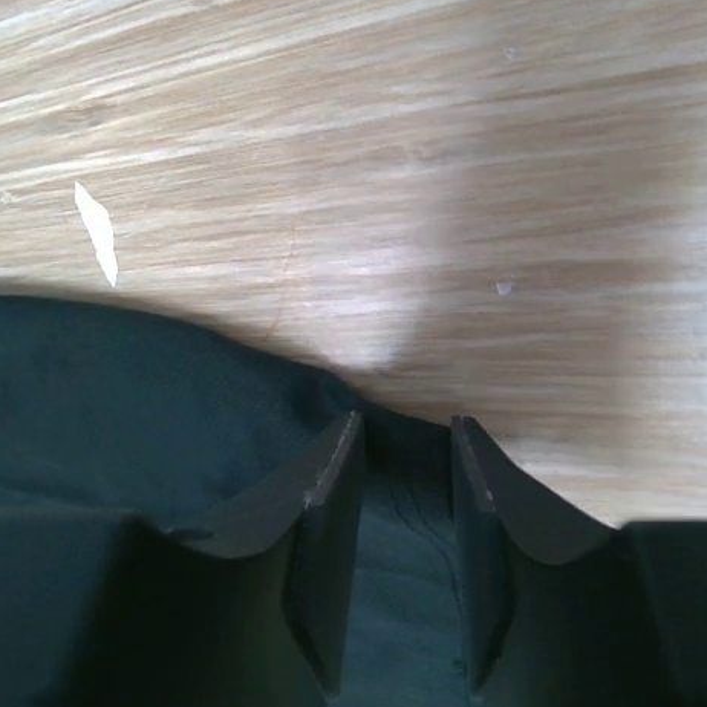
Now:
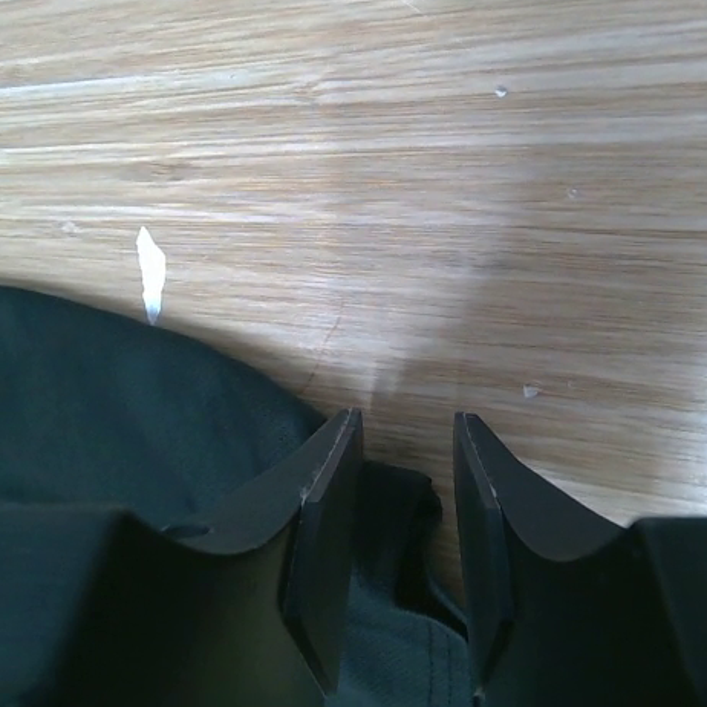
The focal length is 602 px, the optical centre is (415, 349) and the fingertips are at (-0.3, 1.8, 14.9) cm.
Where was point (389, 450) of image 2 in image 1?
[370, 373]
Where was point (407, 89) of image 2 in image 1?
out of view
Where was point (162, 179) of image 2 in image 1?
[82, 127]
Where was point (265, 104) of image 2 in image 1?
[163, 18]
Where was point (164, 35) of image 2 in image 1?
out of view
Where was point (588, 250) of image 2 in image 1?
[539, 117]
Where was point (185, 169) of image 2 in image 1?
[102, 110]
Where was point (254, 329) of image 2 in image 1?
[213, 272]
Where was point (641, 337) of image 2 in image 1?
[613, 206]
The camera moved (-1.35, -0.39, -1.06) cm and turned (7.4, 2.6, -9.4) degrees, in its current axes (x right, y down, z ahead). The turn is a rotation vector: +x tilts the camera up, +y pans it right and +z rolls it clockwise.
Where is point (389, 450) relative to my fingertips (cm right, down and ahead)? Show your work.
Match in image 1: (370, 373)
Lens distortion: small
With the camera's turn undone = (370, 373) rotated by (-7.4, -2.6, 9.4) degrees = (332, 442)
Parallax in x = 332 - 389 = -57 px
Pixels from centre = 332 - 415 = -83 px
Depth = (focal length · move right - pixels from centre · move ahead) / parallax = (602 · (-1.35) - (-83) · (-1.06)) / (-57) = (-812.7 - 87.98) / (-57) = -900.68 / (-57) = 15.8 cm
Right of the camera = (x - centre x) · depth / focal length = (389 - 415) · 15.8 / 602 = -0.7 cm
Down from the camera = (y - centre y) · depth / focal length = (450 - 349) · 15.8 / 602 = 2.7 cm
Offset = (right, down, depth) - fingertips = (-0.7, 2.7, 15.8) - (-0.3, 1.8, 14.9) = (-0.4, 0.9, 0.9) cm
If I closed now, would that point be between the fingertips? maybe
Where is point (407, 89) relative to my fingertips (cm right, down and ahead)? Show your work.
Match in image 1: out of view, so can't triangulate
Depth by eye ≈ 13.6 cm
Right of the camera = (x - centre x) · depth / focal length = (407 - 415) · 13.6 / 602 = -0.2 cm
Down from the camera = (y - centre y) · depth / focal length = (89 - 349) · 13.6 / 602 = -5.9 cm
Offset = (right, down, depth) - fingertips = (-0.2, -5.9, 13.6) - (-0.3, 1.8, 14.9) = (0.1, -7.7, -1.3) cm
If I closed now, would that point be between the fingertips? no
